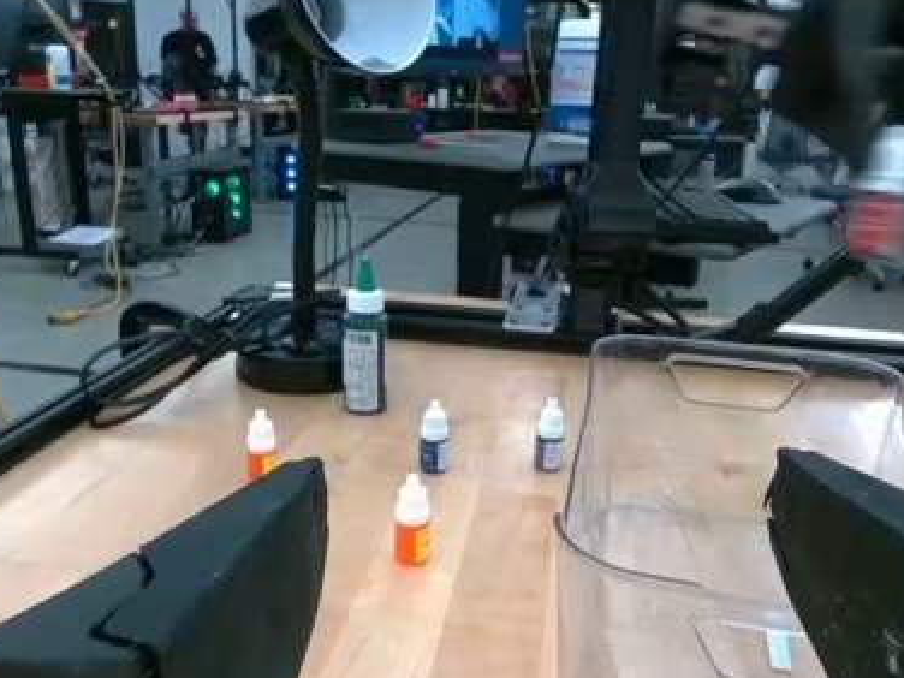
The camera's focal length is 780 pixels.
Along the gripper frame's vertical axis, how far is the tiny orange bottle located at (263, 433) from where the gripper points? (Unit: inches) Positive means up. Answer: -6.6
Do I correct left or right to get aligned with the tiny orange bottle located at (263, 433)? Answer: left
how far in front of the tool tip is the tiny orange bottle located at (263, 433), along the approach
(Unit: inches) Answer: 13.4
